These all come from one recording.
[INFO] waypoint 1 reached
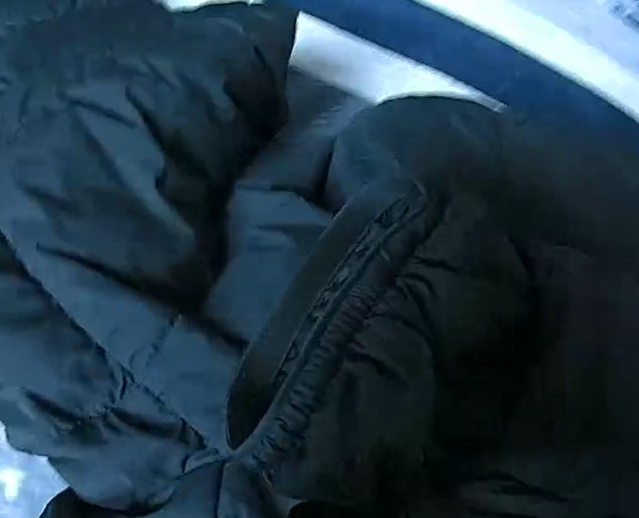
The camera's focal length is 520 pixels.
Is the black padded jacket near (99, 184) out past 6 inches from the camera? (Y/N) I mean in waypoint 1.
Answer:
Y
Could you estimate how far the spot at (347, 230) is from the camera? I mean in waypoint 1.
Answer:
roughly 5.5 inches
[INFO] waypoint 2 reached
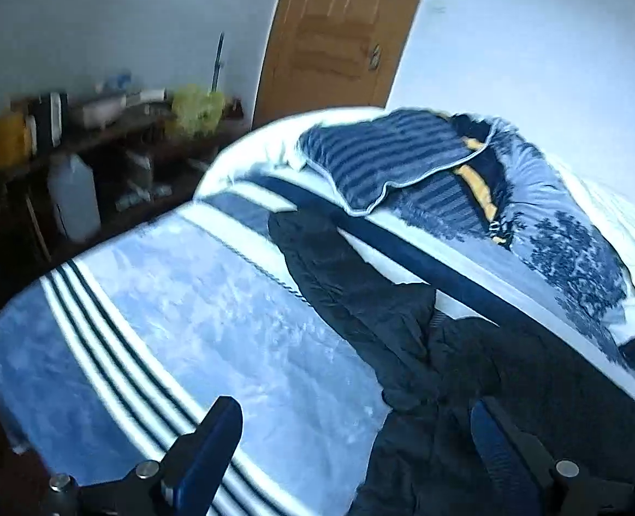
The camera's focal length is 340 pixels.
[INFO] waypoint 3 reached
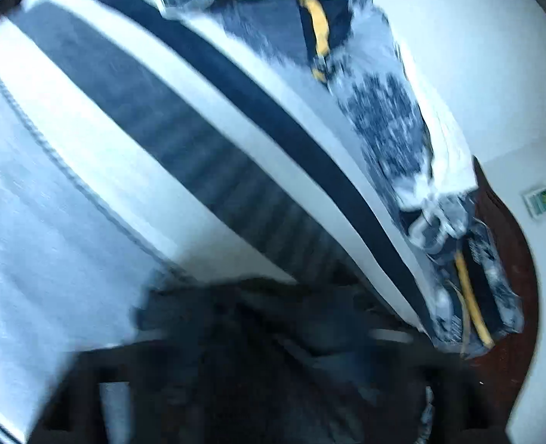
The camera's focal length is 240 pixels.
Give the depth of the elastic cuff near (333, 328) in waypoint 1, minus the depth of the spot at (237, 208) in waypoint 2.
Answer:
-24.9 inches
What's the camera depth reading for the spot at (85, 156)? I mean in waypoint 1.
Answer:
roughly 7.9 inches
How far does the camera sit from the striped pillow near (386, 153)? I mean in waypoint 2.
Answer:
roughly 33.1 inches
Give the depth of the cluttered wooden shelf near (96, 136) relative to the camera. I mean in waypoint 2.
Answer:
roughly 42.0 inches
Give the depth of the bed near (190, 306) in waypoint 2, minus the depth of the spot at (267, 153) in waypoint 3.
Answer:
5.6 inches
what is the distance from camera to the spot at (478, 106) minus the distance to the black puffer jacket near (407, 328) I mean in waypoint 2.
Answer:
roughly 45.7 inches
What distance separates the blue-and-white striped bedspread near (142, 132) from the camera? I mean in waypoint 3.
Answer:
roughly 8.4 inches
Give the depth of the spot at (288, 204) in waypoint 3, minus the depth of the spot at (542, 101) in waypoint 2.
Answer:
-41.6 inches
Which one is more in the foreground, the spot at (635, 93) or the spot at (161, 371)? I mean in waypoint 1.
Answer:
the spot at (161, 371)
